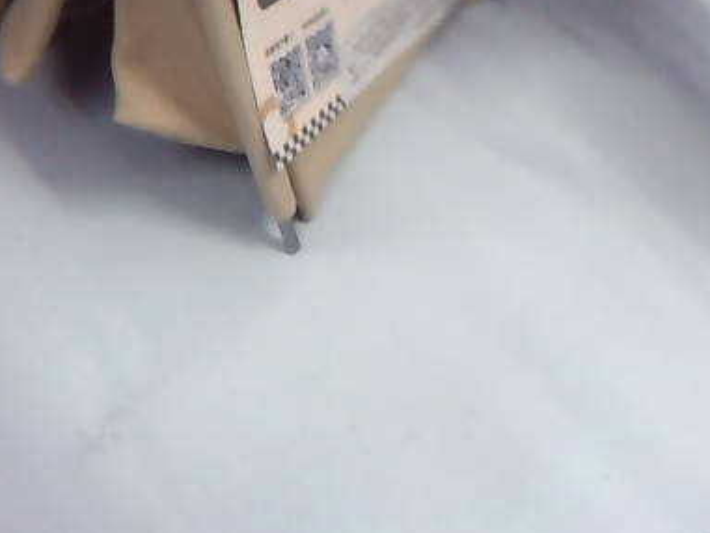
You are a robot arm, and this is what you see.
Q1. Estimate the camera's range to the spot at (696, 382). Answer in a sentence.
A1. The estimated depth of the spot at (696, 382) from the camera is 29.7 cm.

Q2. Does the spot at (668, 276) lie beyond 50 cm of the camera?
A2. no

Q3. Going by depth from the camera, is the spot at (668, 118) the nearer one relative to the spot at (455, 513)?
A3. no

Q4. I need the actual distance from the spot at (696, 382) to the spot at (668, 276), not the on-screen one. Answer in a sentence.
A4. The spot at (696, 382) and the spot at (668, 276) are 4.7 cm apart.

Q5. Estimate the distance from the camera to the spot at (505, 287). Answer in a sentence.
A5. The distance between the lens and the spot at (505, 287) is 30.4 cm.

